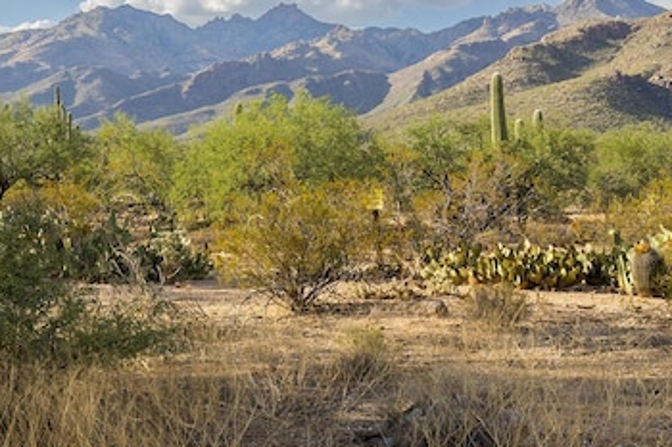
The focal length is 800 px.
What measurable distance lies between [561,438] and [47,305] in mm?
4324

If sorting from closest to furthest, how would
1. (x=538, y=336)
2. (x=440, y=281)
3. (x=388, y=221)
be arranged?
1. (x=538, y=336)
2. (x=440, y=281)
3. (x=388, y=221)

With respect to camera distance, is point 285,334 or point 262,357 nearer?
point 262,357

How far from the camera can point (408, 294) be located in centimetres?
1272

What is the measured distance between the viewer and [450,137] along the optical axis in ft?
118

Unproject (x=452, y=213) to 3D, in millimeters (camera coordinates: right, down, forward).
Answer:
(2590, -229, 18084)

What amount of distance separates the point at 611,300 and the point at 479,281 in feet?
7.19

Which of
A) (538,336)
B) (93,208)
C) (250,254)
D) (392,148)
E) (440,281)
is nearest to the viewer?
(538,336)

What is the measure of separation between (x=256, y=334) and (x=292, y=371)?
6.84 feet

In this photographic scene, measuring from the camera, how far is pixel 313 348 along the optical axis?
843 centimetres

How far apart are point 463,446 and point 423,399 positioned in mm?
852

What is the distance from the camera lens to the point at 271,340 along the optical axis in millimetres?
8756

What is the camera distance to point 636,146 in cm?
4380

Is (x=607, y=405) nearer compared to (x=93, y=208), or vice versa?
(x=607, y=405)

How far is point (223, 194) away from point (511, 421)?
18225mm

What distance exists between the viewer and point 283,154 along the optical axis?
13.6 meters

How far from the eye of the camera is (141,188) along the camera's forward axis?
33.3m

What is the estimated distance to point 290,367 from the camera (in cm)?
722

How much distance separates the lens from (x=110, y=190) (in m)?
29.8

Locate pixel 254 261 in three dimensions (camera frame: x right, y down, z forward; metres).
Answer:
(-1.18, 0.55, 11.51)

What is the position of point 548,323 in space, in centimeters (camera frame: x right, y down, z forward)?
(261, 122, 1009)

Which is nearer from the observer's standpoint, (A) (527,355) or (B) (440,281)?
(A) (527,355)

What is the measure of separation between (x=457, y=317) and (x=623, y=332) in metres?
2.04
